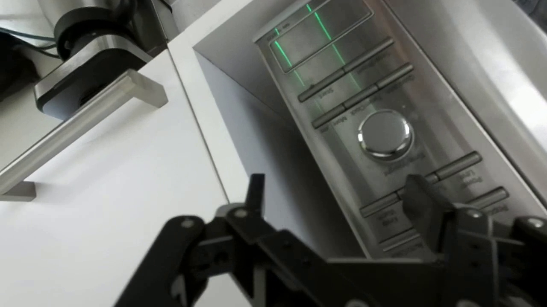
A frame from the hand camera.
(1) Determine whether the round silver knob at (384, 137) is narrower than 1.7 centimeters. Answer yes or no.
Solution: no
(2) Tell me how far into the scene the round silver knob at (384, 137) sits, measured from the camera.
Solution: around 17.4 centimeters
